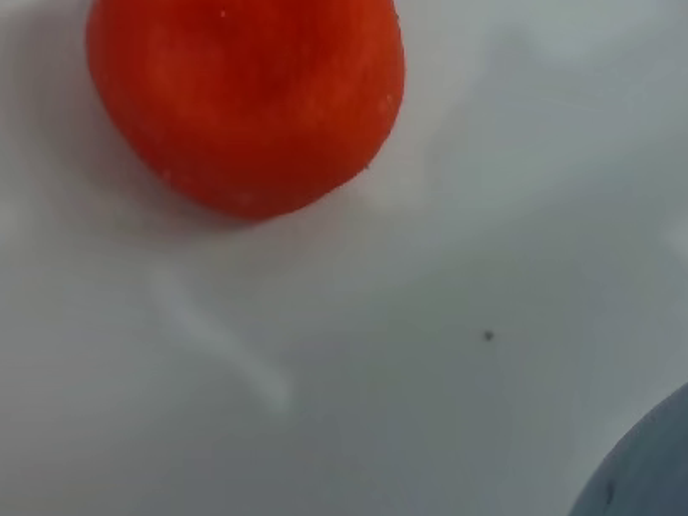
I want to know how far the red-orange fruit located at (247, 54) is from the camera. I need it in cm. Roughly is fine. Reply in plain English.
Answer: About 25 cm.
I want to know how far point (245, 171) is from the camera. I need it in cm. Roughly is fine. Reply in plain English.
Answer: About 25 cm.
I want to know how far point (259, 21) is from the camera. I need it in cm. Roughly is fine. Reply in plain English.
Answer: About 25 cm.
I want to know how far point (21, 73) is from the camera. I need it in cm. Roughly is fine. Reply in plain English.
Answer: About 28 cm.
I want to know how far point (109, 481) is from the camera. I need it in cm. Roughly is fine. Reply in plain English.
Answer: About 26 cm.
I want to know how far point (5, 149) is from the camera. I need it in cm. Roughly is fine. Reply in plain English.
Answer: About 28 cm.
From the camera's point of view, is point (595, 168) more than 60 cm away? (yes/no)
Answer: No.
Can you estimate how far point (245, 171) is from the red-orange fruit located at (247, 54) (cm)? Roughly is fine. Reply in plain English.
Answer: Around 3 cm, point to point.
